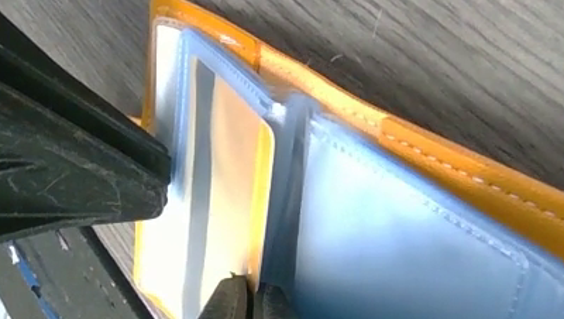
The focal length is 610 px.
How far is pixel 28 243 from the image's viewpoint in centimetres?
28.9

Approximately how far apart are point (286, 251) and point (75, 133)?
65 mm

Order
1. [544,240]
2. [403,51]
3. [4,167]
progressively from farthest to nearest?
[4,167]
[403,51]
[544,240]

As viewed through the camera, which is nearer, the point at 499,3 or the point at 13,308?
the point at 499,3

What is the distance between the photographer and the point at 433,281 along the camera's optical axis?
106mm

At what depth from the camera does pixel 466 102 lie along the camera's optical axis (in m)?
0.12

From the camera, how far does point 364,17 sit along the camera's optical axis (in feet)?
0.45

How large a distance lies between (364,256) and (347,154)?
0.065 feet

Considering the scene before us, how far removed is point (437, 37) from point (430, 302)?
0.172 feet

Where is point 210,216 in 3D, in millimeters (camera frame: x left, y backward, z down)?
(19, -164, 16)

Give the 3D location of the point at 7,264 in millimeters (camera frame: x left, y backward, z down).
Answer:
(141, -304, 54)

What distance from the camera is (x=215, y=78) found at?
153 mm

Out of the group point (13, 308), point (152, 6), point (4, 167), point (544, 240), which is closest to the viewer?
point (544, 240)

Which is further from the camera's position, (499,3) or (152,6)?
(152,6)

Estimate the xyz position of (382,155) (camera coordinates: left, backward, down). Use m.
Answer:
(-0.018, -0.114, 0.000)

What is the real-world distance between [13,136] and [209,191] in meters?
0.05

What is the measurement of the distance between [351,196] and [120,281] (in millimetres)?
144

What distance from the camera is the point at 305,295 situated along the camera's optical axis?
0.423 feet

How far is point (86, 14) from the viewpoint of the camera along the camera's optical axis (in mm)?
218

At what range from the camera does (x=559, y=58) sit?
109 millimetres

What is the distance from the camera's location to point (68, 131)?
0.510 feet

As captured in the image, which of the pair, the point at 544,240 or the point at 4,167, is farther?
the point at 4,167
